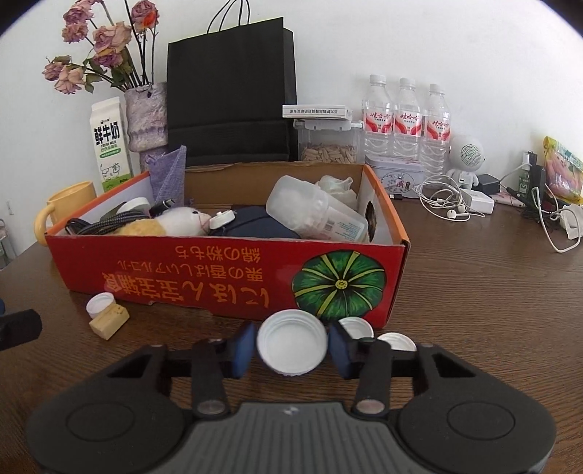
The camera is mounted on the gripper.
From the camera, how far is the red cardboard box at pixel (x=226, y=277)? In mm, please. Around 177 mm.
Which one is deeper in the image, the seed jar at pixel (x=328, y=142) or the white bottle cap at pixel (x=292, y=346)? The seed jar.
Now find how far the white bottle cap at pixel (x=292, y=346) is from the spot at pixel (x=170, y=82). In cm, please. Around 55.0 cm.
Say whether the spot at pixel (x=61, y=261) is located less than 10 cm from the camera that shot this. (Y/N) N.
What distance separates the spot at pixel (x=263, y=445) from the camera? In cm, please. Around 4.4 cm.
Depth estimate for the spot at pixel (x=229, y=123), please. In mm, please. Around 447 mm.
